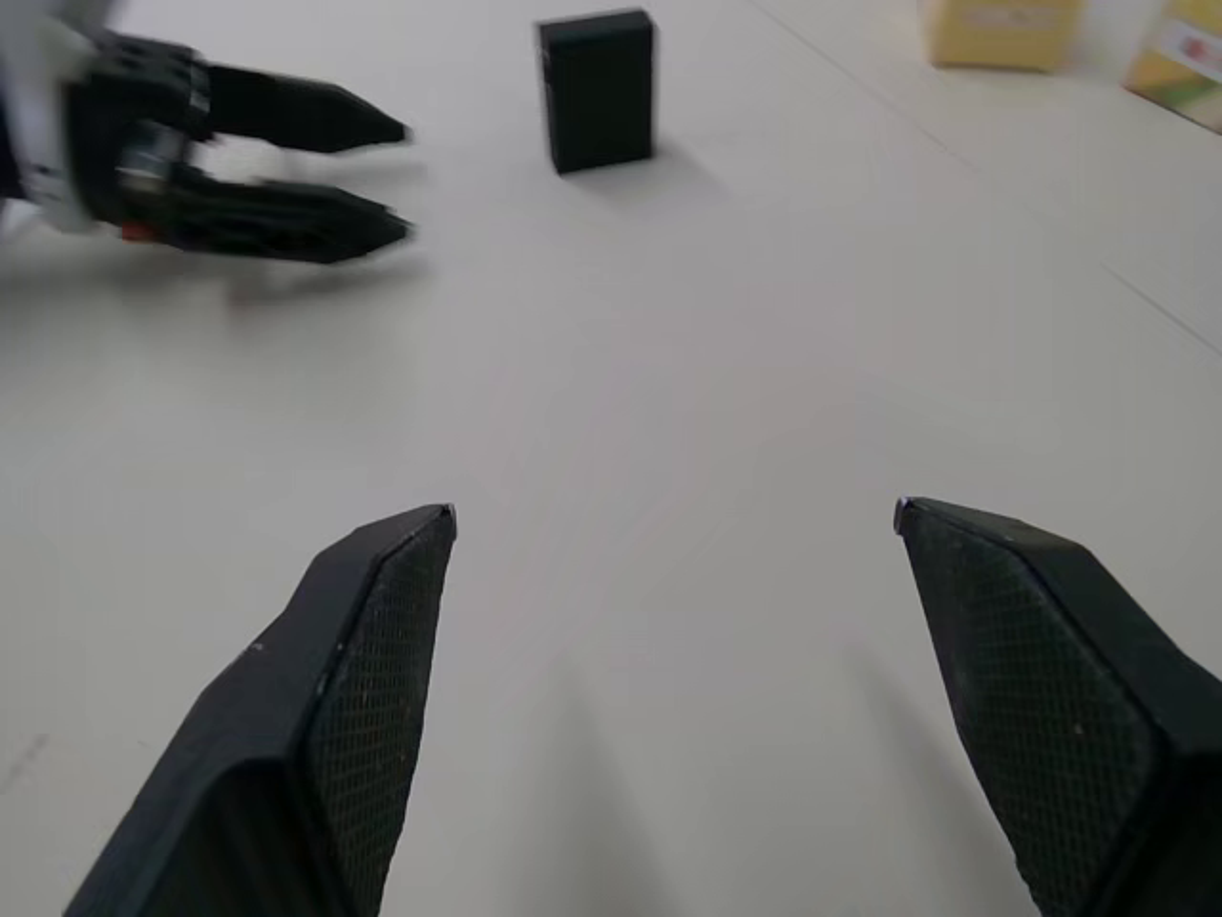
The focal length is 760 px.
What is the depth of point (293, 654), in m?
0.064
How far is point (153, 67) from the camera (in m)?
0.241
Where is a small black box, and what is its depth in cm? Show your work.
Pixel: (596, 58)
Opposite edges: (546, 97), (652, 85)
Span in pixels = √((652 − 546)² + (97 − 85)²) = 107 px
Physical span ≈ 4.2 cm
Distance from the camera = focal length × physical span / span in pixels = 760 × 4.2 / 107 = 29.8 cm
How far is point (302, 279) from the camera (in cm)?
27.4
